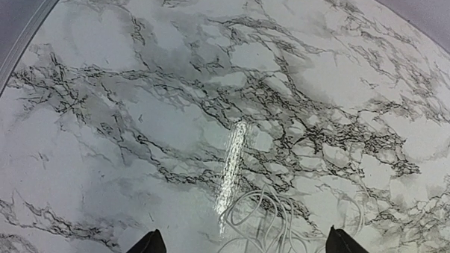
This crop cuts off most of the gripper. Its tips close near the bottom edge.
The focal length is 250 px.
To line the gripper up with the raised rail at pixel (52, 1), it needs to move two hundred fifty-two millimetres to the left.
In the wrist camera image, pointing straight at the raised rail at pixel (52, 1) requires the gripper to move up.
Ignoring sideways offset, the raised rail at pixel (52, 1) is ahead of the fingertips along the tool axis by two hundred eighteen millimetres.
